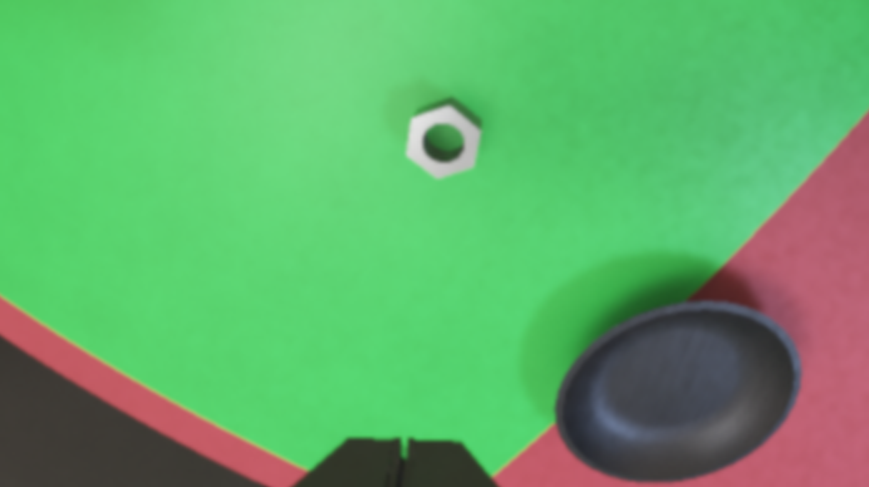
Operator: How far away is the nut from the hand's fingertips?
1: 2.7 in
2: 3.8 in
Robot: 2
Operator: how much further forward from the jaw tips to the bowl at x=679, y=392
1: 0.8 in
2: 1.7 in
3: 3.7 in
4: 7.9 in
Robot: 3
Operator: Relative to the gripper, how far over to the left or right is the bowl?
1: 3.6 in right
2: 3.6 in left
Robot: 1
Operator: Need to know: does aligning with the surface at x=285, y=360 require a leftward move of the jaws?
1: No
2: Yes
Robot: 2
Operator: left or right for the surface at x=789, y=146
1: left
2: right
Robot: 2
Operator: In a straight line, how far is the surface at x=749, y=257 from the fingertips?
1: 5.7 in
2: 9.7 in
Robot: 1
